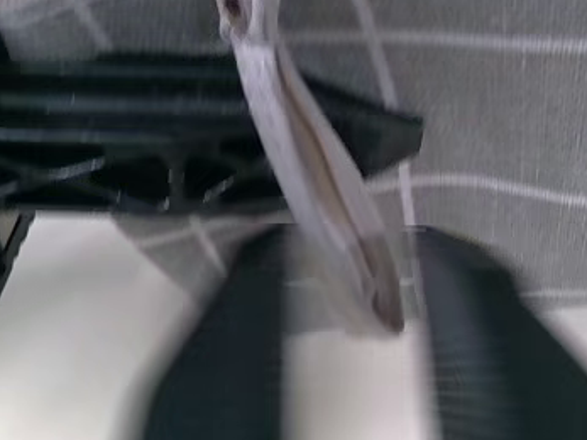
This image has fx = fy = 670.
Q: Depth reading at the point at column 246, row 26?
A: The range from the camera to the point at column 246, row 26 is 9 centimetres.
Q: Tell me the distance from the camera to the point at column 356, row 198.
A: From the lens, the point at column 356, row 198 is about 9 centimetres away.
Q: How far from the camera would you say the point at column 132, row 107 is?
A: Seen from the camera, the point at column 132, row 107 lies at a depth of 10 centimetres.
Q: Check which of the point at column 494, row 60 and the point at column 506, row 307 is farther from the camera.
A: As for the point at column 494, row 60 and the point at column 506, row 307, the farther away is the point at column 494, row 60.
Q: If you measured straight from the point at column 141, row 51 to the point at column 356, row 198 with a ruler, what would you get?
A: Straight-line distance, the point at column 141, row 51 to the point at column 356, row 198: 4 centimetres.
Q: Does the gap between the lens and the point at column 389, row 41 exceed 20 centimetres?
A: no
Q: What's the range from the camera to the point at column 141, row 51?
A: From the lens, the point at column 141, row 51 is about 10 centimetres away.
